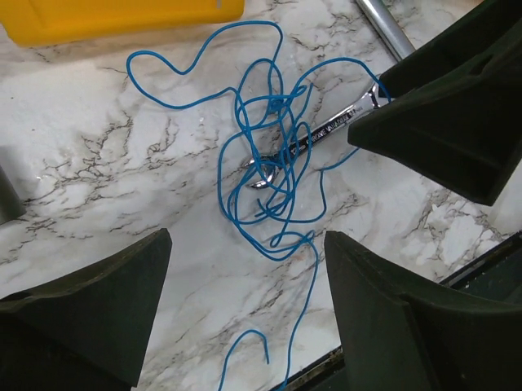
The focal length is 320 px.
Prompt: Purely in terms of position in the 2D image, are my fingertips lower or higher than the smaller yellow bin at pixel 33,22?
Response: lower

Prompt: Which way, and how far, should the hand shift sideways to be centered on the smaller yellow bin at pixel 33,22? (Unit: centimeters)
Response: 10.0cm left

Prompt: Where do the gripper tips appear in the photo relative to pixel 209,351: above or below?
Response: above

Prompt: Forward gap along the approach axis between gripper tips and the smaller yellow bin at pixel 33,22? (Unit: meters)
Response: about 0.076m

